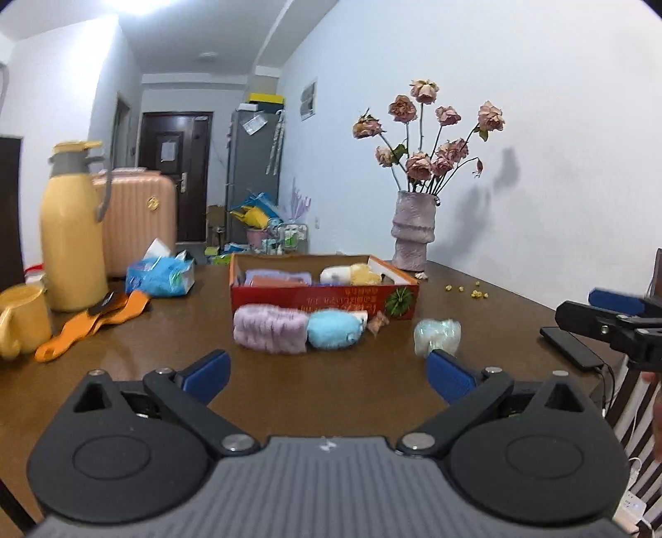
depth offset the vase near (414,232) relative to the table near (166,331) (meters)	0.455
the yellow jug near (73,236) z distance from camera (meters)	0.401
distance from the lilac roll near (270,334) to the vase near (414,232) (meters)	0.623
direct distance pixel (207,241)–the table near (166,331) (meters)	4.517
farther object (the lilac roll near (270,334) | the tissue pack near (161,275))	tissue pack
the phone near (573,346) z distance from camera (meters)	0.432
